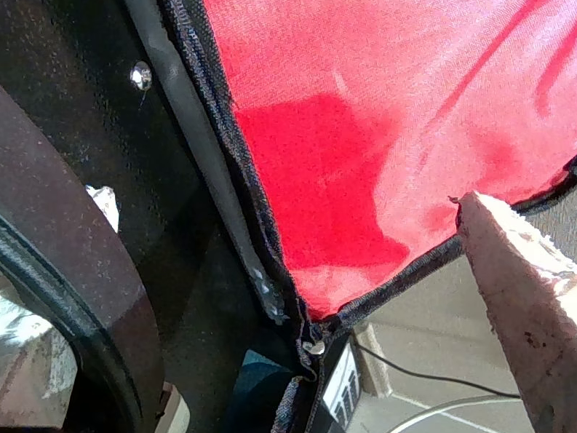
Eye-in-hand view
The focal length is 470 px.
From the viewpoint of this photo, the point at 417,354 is 64.7cm away.
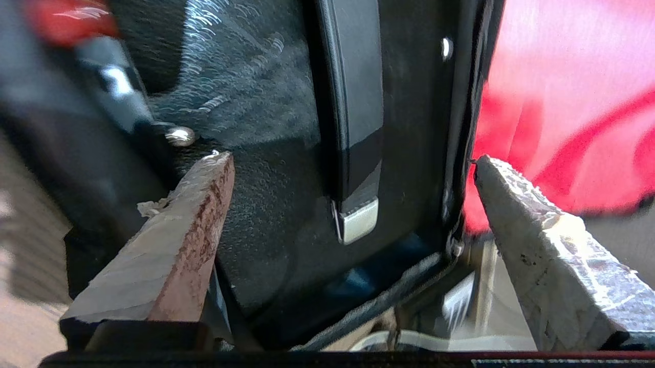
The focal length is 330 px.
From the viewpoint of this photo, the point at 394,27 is 16.2cm away.
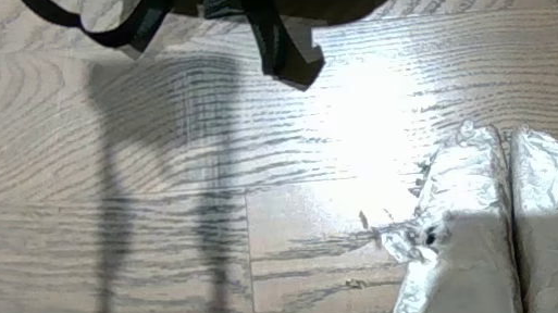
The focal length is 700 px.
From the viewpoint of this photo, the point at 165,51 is 65.3cm away.
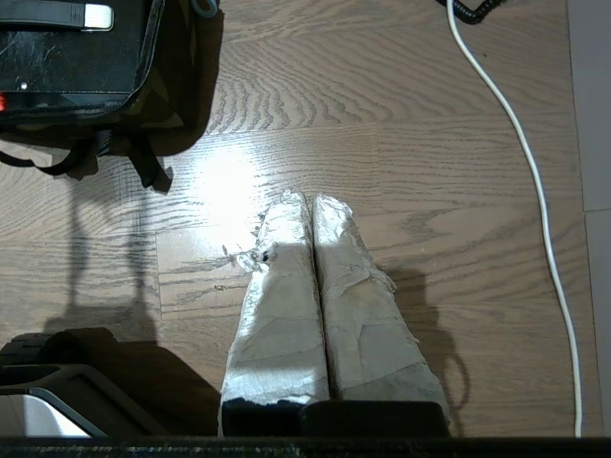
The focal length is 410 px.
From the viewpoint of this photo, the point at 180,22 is 48.8cm away.
